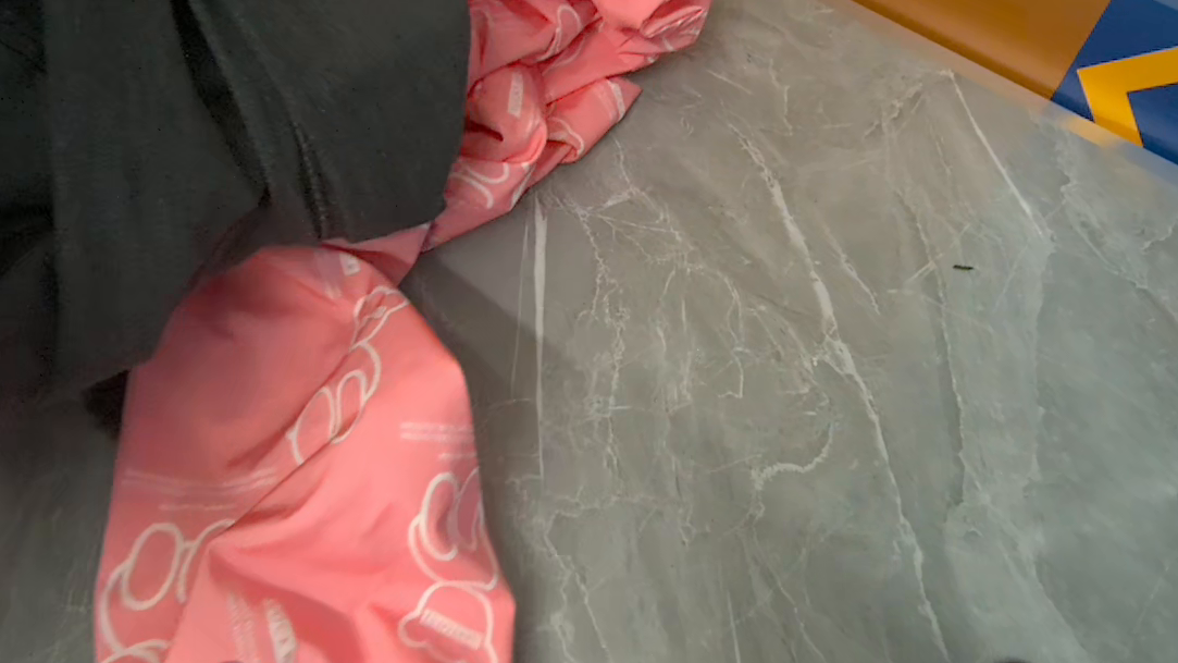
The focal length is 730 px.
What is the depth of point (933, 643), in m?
0.25
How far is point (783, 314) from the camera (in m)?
0.33
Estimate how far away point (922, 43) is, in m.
0.44
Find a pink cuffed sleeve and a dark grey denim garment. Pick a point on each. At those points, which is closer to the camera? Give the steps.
Pink cuffed sleeve: pixel (299, 550), depth ≈ 22.1 cm
Dark grey denim garment: pixel (38, 19), depth ≈ 18.4 cm
Depths: 18.4 < 22.1
Answer: dark grey denim garment
